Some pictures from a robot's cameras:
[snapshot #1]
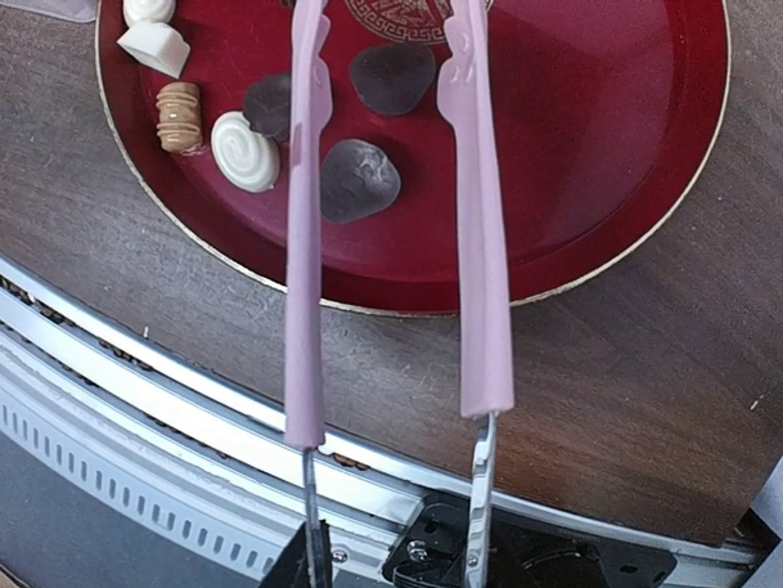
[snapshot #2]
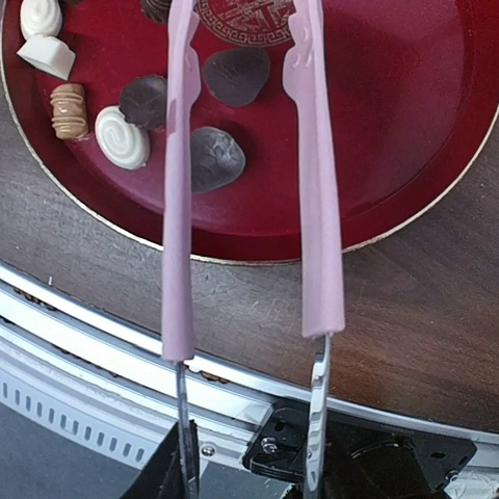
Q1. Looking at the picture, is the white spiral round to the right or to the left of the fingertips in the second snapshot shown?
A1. Left.

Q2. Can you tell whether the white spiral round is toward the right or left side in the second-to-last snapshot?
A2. Left.

